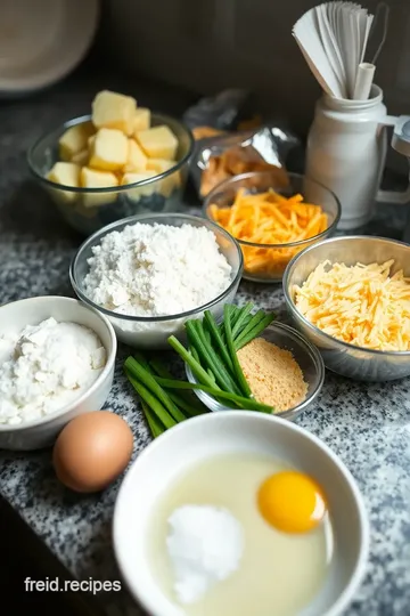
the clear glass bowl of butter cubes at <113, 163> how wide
152 mm
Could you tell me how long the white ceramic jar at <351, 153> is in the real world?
116 mm
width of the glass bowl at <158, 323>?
134 mm
